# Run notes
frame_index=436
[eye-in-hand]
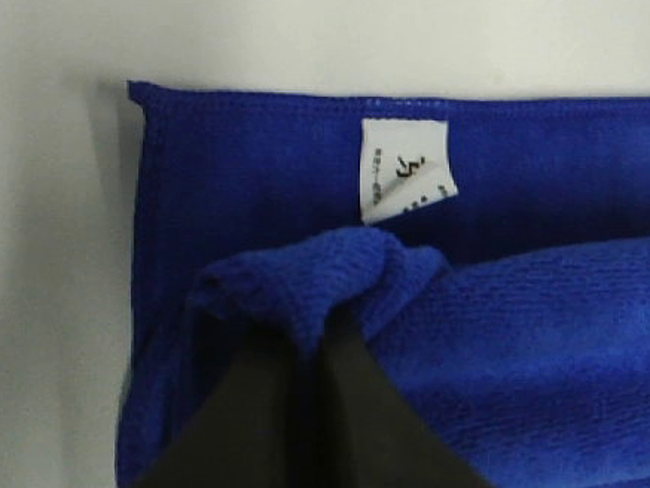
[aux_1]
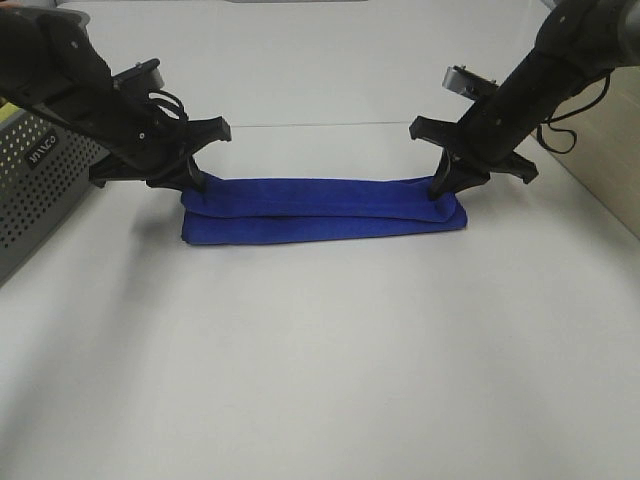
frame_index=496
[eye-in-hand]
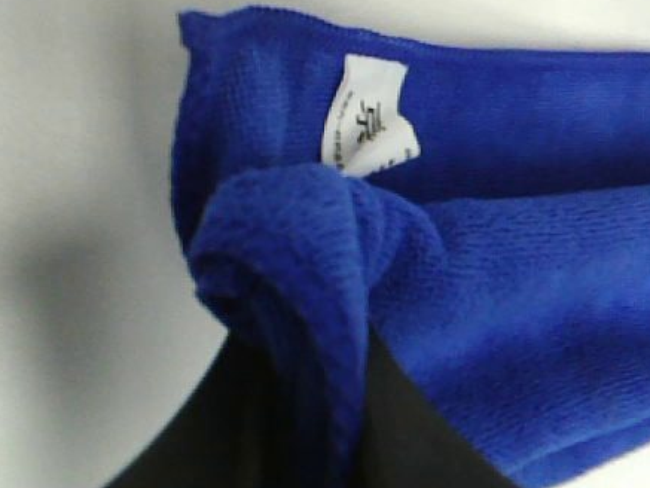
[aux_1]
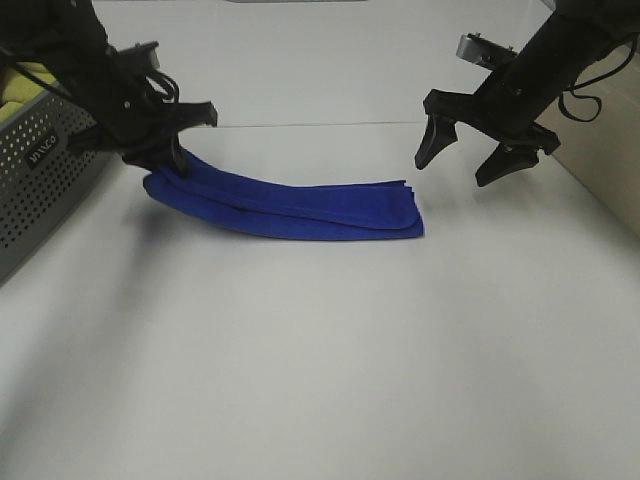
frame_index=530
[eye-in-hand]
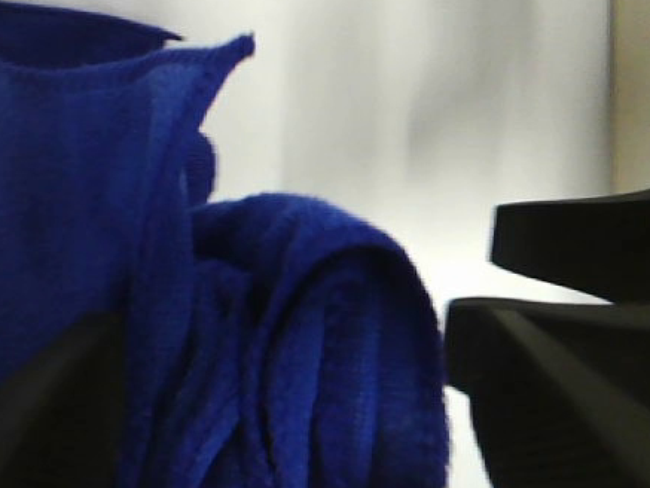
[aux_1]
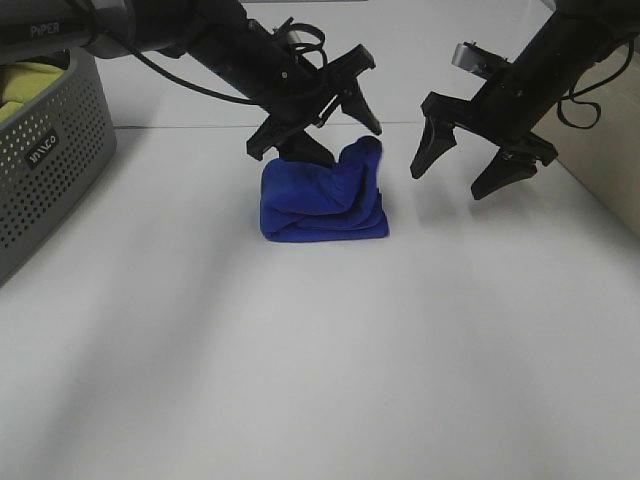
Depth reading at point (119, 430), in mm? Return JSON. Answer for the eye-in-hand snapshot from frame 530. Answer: {"result_mm": 120}
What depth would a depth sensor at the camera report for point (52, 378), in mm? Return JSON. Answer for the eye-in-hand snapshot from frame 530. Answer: {"result_mm": 94}
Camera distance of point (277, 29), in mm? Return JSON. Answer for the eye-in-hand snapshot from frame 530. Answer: {"result_mm": 250}
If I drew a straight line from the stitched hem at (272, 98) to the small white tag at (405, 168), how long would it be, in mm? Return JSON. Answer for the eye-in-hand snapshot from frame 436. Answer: {"result_mm": 41}
